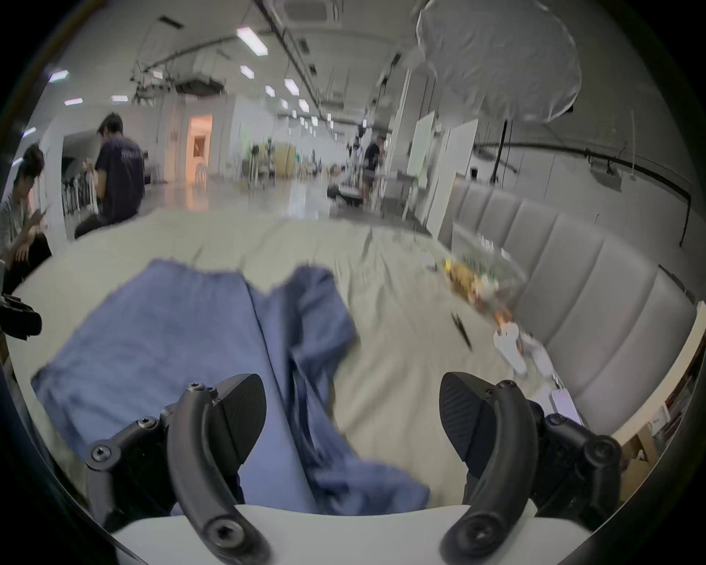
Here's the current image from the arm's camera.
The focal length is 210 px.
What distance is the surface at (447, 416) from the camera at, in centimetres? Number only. 8.7
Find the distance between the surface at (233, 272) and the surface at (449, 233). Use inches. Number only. 37.3
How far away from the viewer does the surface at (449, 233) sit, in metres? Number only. 0.959
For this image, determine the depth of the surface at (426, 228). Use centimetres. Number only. 340.2
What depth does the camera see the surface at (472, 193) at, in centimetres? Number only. 77.9
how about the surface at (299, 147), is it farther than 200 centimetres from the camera yes
